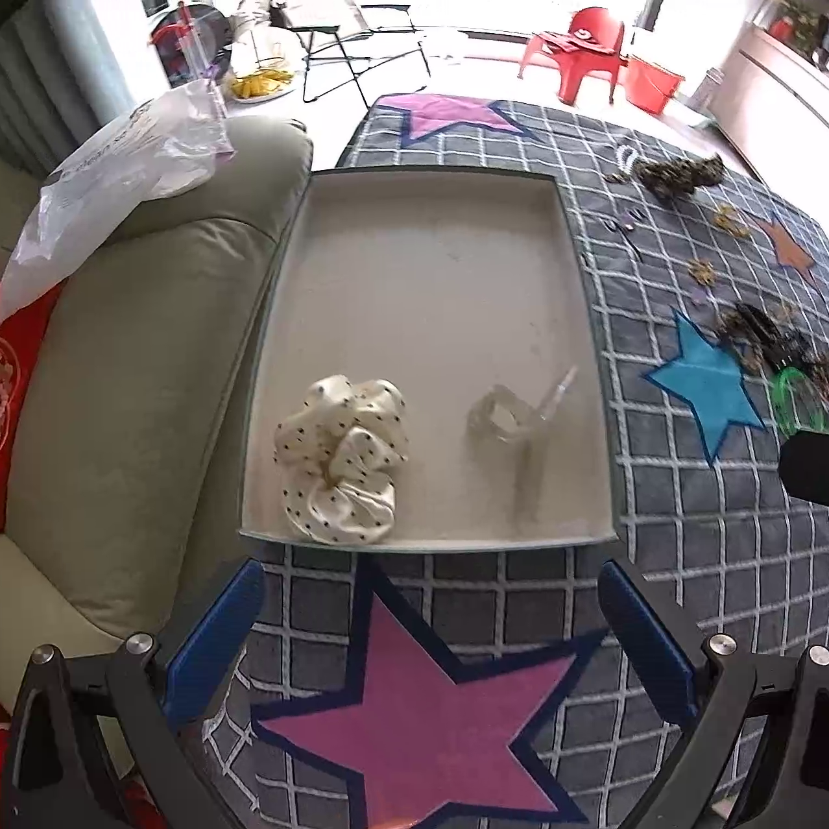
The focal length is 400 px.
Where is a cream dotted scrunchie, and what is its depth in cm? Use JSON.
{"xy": [337, 449], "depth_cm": 21.3}
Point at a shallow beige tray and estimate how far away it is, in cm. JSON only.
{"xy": [434, 282], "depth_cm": 27.7}
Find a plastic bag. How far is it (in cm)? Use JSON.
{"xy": [157, 150], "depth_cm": 31.0}
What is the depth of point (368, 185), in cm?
28.6
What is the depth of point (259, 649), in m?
0.213
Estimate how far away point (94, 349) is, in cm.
36.6
